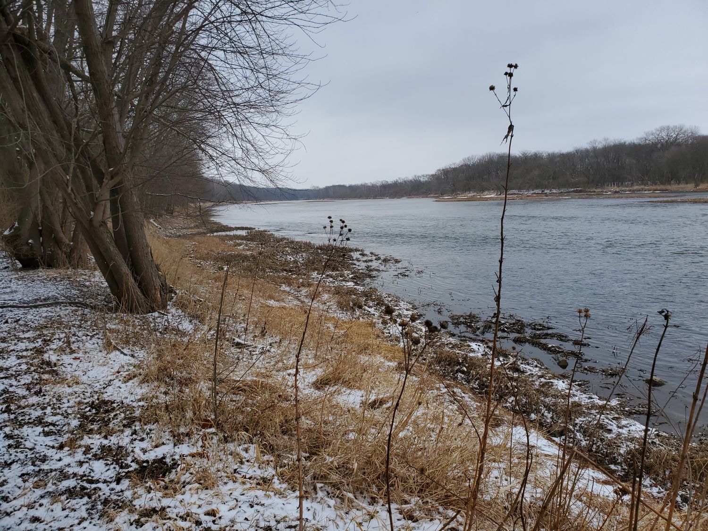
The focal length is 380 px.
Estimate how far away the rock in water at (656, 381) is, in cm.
631.4
